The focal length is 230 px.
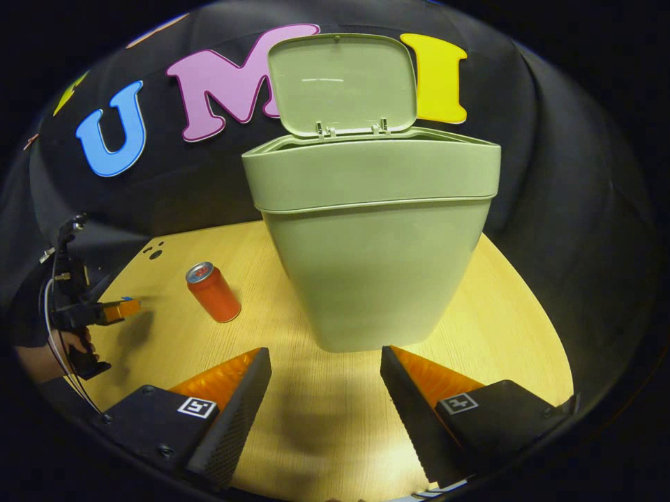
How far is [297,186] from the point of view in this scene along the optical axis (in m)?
0.13

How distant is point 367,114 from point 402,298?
0.27 meters

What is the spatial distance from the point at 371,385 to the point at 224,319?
10.89 inches

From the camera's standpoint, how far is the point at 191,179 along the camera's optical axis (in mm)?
483

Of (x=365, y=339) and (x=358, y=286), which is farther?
(x=365, y=339)

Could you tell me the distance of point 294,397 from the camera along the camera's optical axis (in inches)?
9.28

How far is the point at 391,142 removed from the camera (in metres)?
0.12

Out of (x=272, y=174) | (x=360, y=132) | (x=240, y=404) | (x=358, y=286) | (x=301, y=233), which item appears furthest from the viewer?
(x=360, y=132)

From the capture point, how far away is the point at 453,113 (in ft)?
1.22

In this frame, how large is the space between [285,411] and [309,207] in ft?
0.94

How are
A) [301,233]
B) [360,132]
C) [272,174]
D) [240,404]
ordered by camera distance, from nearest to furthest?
[240,404]
[272,174]
[301,233]
[360,132]

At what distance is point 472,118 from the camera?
0.37 m

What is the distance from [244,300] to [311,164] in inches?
14.25

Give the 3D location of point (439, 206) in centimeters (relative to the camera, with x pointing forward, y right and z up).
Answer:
(14.5, 7.5, 3.7)

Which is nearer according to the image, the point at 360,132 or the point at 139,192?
the point at 360,132

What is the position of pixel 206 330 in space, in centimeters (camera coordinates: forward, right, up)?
(33.9, -23.7, -16.7)

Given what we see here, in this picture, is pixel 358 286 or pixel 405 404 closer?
pixel 405 404

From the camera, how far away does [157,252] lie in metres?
0.60

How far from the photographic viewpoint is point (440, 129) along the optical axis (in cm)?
41.2

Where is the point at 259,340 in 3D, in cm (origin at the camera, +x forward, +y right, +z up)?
(32.2, -12.2, -16.6)

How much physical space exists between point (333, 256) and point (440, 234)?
0.09 metres

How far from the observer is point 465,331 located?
28.6 cm
